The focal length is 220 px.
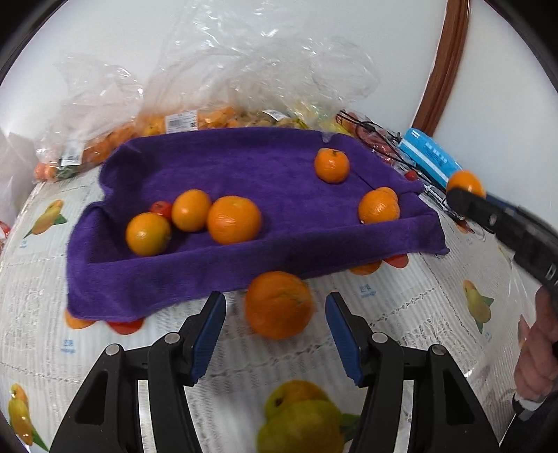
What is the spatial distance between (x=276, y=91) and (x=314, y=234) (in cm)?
26.3

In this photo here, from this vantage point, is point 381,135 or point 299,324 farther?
point 381,135

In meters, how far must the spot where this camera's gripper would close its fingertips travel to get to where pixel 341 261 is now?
0.07

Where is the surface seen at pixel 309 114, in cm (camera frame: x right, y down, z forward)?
(5.2, -19.5, 28.4)

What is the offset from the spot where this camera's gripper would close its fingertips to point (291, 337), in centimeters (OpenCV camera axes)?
(1.1, 2.8, 0.1)

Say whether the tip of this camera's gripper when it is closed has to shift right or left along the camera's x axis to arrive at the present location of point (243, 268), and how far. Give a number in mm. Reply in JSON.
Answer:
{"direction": "left", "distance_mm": 20}

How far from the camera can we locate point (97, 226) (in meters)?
0.12

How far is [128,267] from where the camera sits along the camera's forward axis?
10.4 centimetres

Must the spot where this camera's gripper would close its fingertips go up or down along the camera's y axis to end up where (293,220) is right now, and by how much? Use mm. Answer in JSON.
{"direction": "up", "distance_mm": 54}

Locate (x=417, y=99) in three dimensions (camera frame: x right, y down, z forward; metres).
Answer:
(0.434, -0.437, 0.440)

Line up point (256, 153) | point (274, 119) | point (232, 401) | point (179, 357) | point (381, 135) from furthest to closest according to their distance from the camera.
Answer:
point (381, 135) > point (274, 119) > point (256, 153) > point (232, 401) > point (179, 357)

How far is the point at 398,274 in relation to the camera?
0.18 m

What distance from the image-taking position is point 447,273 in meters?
0.19

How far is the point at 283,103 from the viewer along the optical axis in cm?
29.8

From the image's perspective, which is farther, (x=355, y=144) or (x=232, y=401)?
(x=355, y=144)

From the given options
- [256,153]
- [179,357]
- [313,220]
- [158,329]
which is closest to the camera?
[179,357]

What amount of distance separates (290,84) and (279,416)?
0.36m

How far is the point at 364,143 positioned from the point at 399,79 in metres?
0.33

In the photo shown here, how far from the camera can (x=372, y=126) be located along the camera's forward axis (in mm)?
362

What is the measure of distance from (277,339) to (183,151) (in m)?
0.24

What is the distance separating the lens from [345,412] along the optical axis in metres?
0.10

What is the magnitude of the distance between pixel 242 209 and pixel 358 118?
0.41 m

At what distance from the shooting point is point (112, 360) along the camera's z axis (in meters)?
0.05

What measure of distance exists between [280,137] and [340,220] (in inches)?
6.17

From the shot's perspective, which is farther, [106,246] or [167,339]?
[106,246]

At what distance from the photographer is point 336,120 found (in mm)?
381

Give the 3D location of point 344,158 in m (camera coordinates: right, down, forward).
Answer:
(0.082, -0.101, 0.236)
